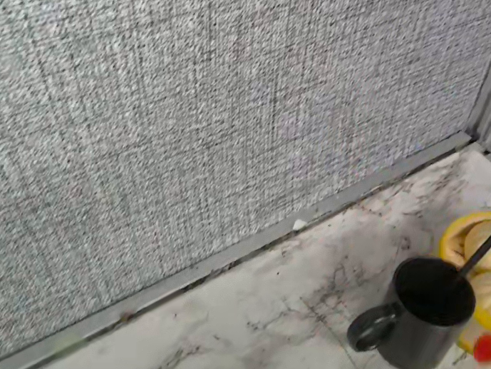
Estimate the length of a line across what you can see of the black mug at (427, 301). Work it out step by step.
True span ≈ 11.7 cm
Edges: (384, 357), (455, 266)
Span in the image = √((455 - 384)² + (357 - 266)²) = 115 px
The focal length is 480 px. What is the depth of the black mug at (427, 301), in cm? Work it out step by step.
Distance = focal length × true span / span in the image = 480 × 11.7 / 115 = 48.8 cm
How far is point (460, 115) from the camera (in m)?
0.780
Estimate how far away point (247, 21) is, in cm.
46.3
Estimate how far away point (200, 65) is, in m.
0.467
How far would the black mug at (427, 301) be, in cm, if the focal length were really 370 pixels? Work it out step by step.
Distance = focal length × true span / span in the image = 370 × 11.7 / 115 = 37.6 cm
